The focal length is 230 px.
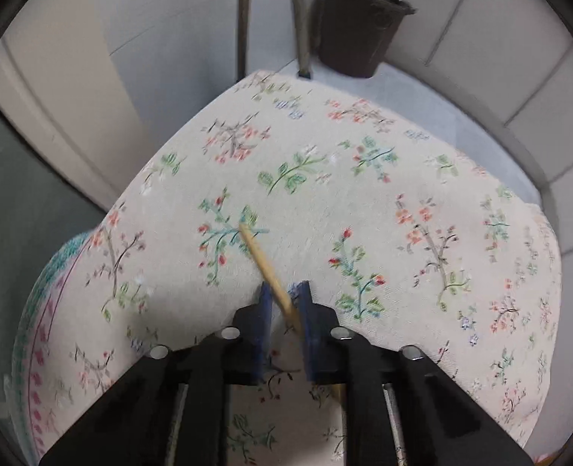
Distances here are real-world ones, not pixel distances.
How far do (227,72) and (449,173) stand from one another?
438mm

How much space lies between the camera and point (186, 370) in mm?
64

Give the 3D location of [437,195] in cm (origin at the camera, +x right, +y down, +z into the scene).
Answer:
(12.0, -2.9, 15.4)

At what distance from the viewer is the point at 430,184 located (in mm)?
157

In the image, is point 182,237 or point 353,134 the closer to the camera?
point 182,237

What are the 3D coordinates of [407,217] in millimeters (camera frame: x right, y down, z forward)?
(86, -11, 149)

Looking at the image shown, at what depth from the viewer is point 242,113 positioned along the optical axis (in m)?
0.18

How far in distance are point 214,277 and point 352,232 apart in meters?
0.09

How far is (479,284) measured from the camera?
0.450ft

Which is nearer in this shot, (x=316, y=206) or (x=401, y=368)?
(x=401, y=368)

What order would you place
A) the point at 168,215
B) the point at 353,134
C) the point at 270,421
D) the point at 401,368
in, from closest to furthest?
1. the point at 401,368
2. the point at 270,421
3. the point at 168,215
4. the point at 353,134

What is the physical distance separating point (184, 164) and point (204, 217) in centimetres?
4.9

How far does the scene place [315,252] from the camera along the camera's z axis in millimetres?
141

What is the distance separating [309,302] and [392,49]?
94.7 cm

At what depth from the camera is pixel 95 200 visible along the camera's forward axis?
0.474 feet

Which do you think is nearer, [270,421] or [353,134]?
[270,421]

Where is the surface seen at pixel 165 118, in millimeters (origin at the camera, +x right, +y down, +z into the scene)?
(-200, -188, 312)

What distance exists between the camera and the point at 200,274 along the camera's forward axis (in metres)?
0.13

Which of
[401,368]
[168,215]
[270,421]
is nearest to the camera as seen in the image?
[401,368]

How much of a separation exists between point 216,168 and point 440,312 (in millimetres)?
190

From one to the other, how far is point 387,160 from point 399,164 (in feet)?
0.03

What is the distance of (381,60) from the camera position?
55.2cm

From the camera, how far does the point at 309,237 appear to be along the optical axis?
143 millimetres
